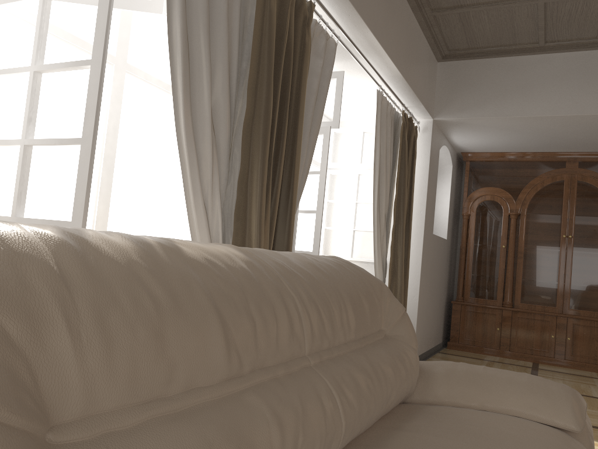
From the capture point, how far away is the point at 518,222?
5883mm

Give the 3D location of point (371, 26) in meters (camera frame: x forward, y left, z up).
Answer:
(3.17, -0.44, 1.21)

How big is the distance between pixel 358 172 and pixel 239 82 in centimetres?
293

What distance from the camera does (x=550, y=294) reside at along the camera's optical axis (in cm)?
562

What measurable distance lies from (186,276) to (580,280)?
5.65m

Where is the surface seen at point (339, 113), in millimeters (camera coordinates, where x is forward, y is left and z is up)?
(3644, -281, 783)

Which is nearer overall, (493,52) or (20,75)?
(20,75)

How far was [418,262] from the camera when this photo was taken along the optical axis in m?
4.83

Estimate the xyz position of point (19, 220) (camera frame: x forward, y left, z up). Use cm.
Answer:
(183, 99, 2)

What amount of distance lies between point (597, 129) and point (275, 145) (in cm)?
366

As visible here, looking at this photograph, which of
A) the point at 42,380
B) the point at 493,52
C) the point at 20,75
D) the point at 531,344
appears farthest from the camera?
the point at 531,344

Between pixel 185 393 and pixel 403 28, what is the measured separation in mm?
3611

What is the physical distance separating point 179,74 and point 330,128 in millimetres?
1781

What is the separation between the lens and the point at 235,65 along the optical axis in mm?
2174

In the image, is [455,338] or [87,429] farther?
[455,338]

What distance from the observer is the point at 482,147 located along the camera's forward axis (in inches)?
229

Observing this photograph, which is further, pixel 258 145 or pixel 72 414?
pixel 258 145

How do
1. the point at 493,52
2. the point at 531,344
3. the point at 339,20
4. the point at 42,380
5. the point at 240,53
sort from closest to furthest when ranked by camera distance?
1. the point at 42,380
2. the point at 240,53
3. the point at 339,20
4. the point at 493,52
5. the point at 531,344

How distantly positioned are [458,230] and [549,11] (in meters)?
3.22

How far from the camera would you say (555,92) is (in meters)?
4.47

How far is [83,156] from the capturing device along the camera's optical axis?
172 cm

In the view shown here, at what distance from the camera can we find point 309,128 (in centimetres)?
281

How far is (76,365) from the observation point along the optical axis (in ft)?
1.96
